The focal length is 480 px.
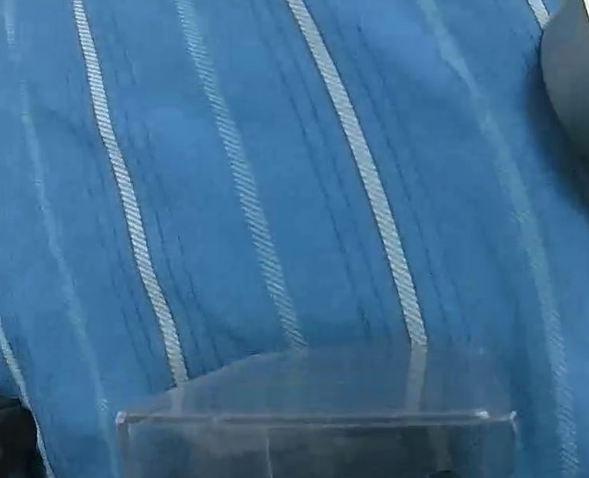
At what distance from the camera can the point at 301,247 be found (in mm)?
123

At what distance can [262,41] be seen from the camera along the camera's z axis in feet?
0.429

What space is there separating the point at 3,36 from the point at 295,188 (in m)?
0.140

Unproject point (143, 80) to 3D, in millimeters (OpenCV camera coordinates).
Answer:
(-45, -50, 138)

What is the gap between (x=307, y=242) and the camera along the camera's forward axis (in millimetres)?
123

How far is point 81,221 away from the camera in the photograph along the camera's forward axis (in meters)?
0.139

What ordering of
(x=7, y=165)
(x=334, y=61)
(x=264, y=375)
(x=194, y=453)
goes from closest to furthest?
(x=194, y=453) < (x=264, y=375) < (x=334, y=61) < (x=7, y=165)

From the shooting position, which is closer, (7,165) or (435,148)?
(435,148)

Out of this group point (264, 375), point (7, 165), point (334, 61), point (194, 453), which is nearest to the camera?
point (194, 453)

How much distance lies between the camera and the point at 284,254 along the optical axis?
0.407 feet

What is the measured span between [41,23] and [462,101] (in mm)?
148

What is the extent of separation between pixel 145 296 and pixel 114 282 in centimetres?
1.1

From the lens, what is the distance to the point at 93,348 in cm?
13.5

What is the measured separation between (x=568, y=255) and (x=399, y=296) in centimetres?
4.5

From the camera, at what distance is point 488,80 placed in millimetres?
117

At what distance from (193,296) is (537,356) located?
92 millimetres

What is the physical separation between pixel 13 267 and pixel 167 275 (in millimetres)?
61

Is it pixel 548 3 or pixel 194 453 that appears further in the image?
pixel 548 3

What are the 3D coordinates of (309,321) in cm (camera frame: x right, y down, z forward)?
(0.4, 2.1, 12.1)

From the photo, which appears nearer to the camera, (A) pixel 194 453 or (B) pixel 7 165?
(A) pixel 194 453

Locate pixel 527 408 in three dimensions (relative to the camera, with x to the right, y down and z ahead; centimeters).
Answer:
(6.0, 4.1, 10.7)

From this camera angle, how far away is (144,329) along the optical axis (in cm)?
13.1

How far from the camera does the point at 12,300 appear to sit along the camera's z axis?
0.143m
